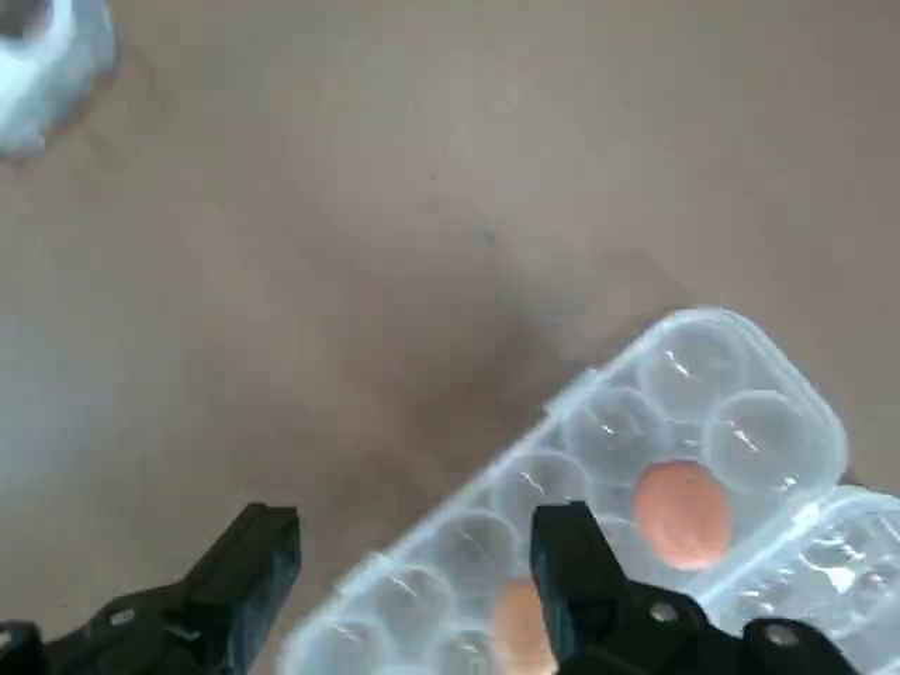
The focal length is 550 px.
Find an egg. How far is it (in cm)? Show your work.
Pixel: (682, 513)
Opposite edges: (682, 461), (682, 568)
Span in the image = 568 - 461 = 107 px
Physical span ≈ 4.9 cm
Distance from the camera = focal length × physical span / span in the image = 550 × 4.9 / 107 = 25.2 cm
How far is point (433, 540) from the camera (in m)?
0.284
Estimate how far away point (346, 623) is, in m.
0.301
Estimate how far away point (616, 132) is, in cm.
26.9
